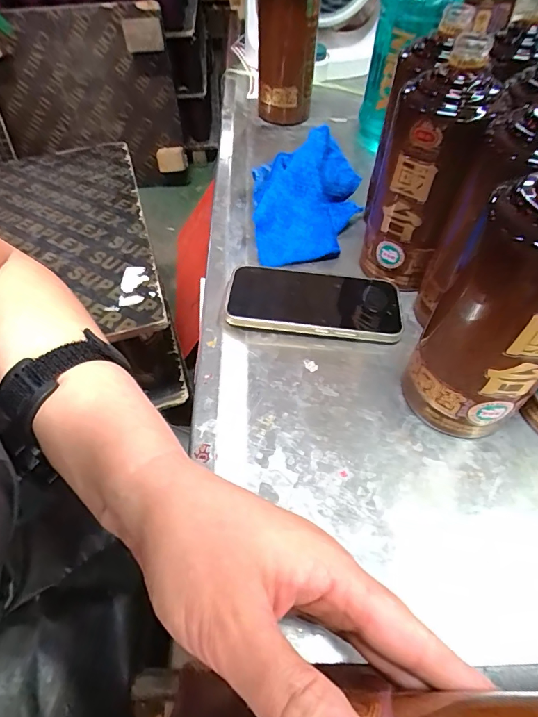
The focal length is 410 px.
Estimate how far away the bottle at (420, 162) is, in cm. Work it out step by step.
Edge pixels: (471, 32), (379, 279)
Real span: about 22.2 cm
Span in pixels = sqrt((471 - 379)^2 + (279 - 32)^2) = 264 px
Depth = focal length * real span / span in pixels = 410 * 22.2 / 264 = 34.5 cm
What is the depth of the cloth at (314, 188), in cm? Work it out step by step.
Edge pixels: (313, 128), (312, 262)
Real span: about 15.0 cm
Span in pixels = sqrt((313 - 312)^2 + (262 - 128)^2) = 134 px
Depth = focal length * real span / span in pixels = 410 * 15.0 / 134 = 45.9 cm
